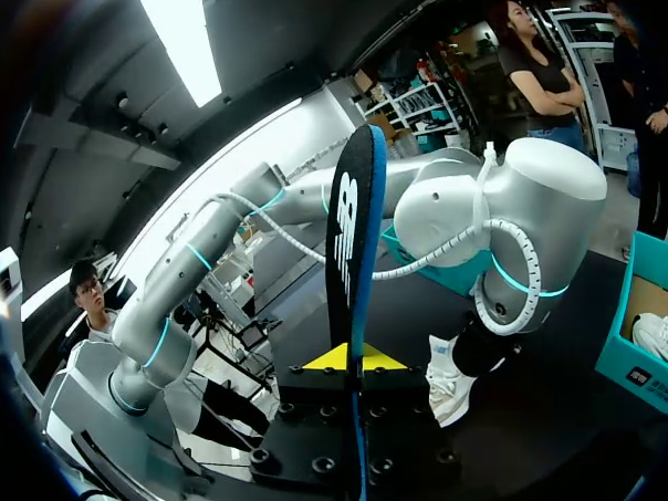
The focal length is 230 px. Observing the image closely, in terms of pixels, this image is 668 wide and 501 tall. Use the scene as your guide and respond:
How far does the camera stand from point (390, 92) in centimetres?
325.5

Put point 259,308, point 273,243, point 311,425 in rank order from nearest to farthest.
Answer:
point 311,425 → point 259,308 → point 273,243

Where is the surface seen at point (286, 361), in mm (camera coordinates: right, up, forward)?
(-192, -430, 827)

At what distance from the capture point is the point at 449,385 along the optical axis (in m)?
0.331

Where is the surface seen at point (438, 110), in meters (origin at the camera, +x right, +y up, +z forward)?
(1.498, 2.131, 2.758)

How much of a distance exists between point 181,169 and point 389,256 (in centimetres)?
476.4

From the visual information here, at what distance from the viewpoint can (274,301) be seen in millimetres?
1360

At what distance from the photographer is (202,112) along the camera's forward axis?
11.035 feet

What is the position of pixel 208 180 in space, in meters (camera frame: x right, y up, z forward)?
(-2.574, 1.418, 4.095)

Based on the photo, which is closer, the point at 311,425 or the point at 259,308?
the point at 311,425

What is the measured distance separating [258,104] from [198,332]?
170.66 inches

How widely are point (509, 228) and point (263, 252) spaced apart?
244.5cm

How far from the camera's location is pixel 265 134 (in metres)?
4.205

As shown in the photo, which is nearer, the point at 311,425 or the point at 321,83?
the point at 311,425

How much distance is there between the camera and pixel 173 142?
135.98 inches

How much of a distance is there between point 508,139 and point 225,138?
16.838 feet

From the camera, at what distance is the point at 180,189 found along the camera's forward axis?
389.1cm

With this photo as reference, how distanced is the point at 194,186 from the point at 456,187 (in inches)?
198.55

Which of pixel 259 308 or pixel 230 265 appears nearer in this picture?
pixel 259 308

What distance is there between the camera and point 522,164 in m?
0.125

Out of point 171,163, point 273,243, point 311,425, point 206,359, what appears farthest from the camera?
point 171,163

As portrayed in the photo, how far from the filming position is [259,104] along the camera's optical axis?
3.965 metres
